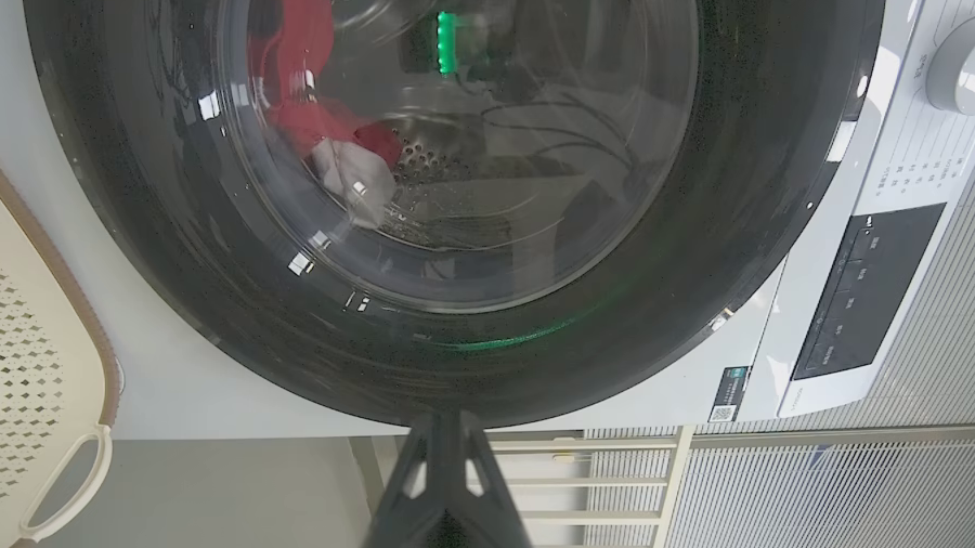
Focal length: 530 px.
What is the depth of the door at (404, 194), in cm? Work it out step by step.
Physical span ≈ 46.4 cm
Edge pixels: (87, 194), (814, 194)
Span in pixels = 814 − 87 = 727 px
Distance from the camera = focal length × physical span / span in pixels = 530 × 46.4 / 727 = 33.8 cm
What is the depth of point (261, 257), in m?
0.390
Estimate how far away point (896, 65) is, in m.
0.315
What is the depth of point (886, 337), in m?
0.442
